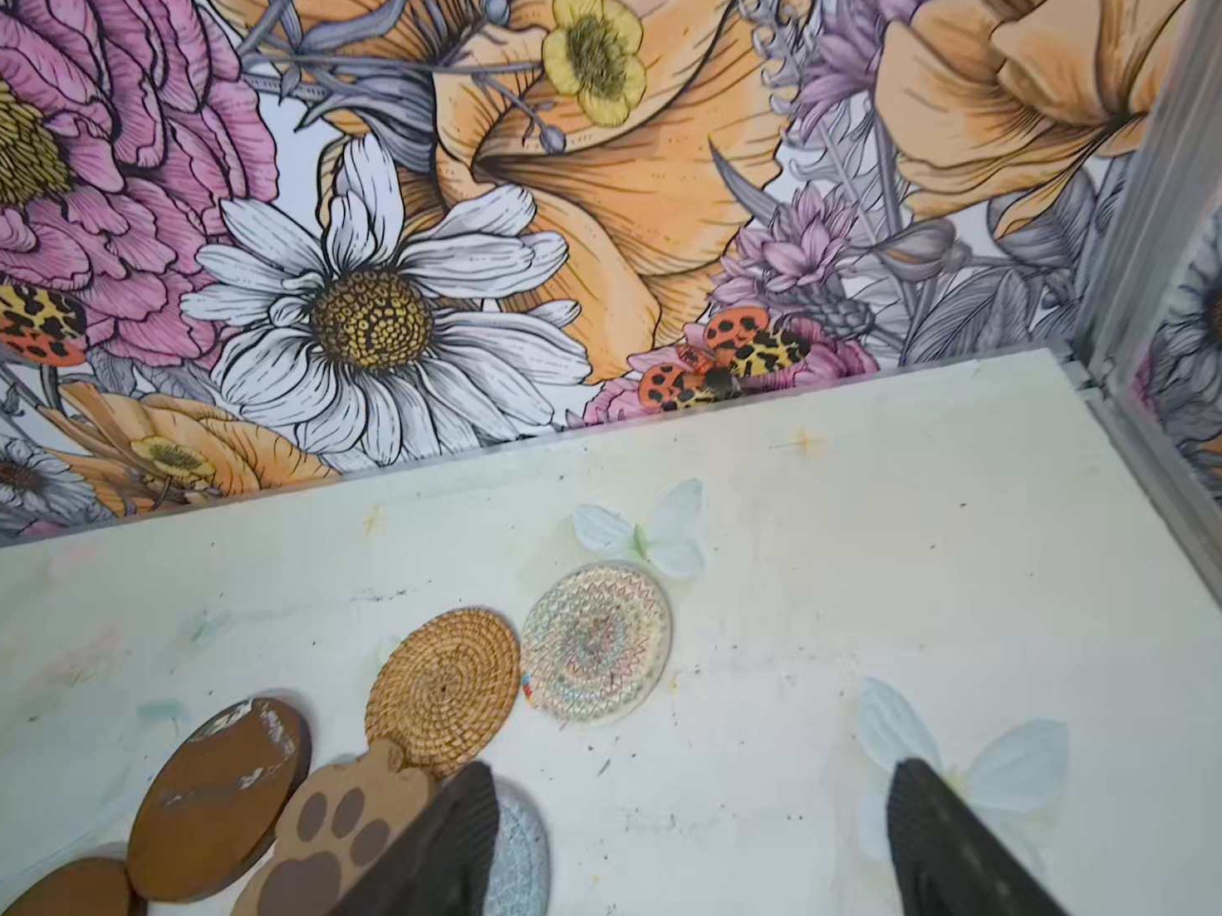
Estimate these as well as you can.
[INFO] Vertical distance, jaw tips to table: 23.3 centimeters.
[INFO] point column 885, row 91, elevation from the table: 18.7 centimeters.
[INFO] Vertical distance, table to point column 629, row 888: 0.0 centimeters.
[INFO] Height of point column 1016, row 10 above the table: 21.2 centimeters.
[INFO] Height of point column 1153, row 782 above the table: 0.0 centimeters.
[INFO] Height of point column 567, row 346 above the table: 5.9 centimeters.
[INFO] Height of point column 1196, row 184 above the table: 11.5 centimeters.
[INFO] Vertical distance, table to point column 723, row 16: 24.5 centimeters.
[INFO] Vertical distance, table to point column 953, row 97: 17.5 centimeters.
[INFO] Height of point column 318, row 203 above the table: 20.6 centimeters.
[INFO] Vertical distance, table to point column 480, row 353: 7.1 centimeters.
